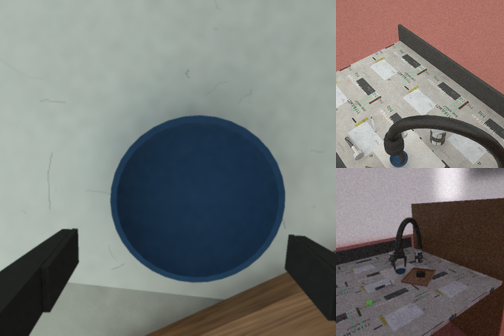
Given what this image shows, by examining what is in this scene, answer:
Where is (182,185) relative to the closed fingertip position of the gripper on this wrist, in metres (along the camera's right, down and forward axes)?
(0.002, -0.022, 0.040)

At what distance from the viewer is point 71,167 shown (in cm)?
15.1

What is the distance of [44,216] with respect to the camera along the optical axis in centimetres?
15.6

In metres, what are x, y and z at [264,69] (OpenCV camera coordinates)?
(0.050, -0.051, 0.140)

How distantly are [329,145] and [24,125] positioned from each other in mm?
167

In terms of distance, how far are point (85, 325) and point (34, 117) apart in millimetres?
132

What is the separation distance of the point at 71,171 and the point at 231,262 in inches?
3.92

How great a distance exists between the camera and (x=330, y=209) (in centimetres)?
15.3

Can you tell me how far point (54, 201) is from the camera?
0.15 meters

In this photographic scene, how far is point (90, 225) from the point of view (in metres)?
0.16

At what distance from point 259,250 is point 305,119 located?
0.07 m

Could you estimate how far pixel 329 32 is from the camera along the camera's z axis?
0.14m

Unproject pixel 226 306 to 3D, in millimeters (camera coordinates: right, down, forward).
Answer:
(35, 81, 158)

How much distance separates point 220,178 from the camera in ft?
0.48

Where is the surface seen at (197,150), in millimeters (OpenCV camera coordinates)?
(16, -9, 143)

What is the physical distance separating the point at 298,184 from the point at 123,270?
11.3 cm

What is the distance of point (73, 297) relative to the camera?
0.545 feet

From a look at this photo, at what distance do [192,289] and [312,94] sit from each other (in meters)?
0.13

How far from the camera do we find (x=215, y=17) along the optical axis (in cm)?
13.6
